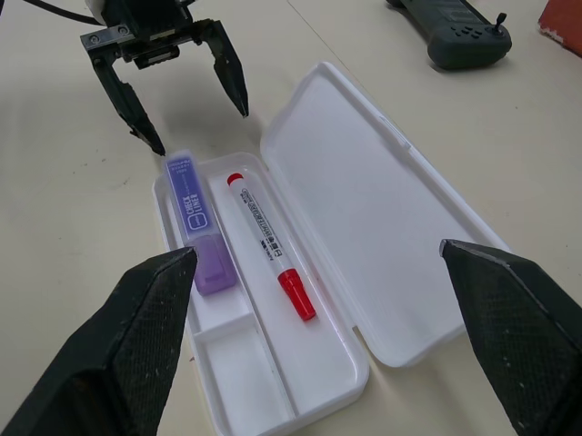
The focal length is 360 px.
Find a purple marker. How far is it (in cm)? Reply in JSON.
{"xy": [215, 276], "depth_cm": 22.8}
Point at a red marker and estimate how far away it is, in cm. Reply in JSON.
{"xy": [287, 276], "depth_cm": 23.2}
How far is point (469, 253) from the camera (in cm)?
9.0
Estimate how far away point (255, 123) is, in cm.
34.6
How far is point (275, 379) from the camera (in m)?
0.204
